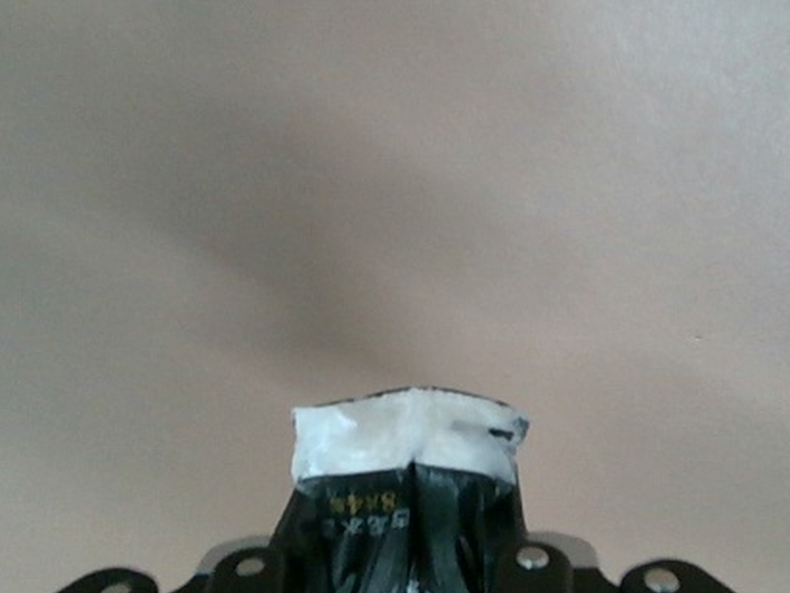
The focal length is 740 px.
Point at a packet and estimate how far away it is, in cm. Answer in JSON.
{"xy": [404, 509], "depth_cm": 13.4}
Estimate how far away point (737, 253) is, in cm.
26.6
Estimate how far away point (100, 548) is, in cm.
33.2
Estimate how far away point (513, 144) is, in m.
0.259
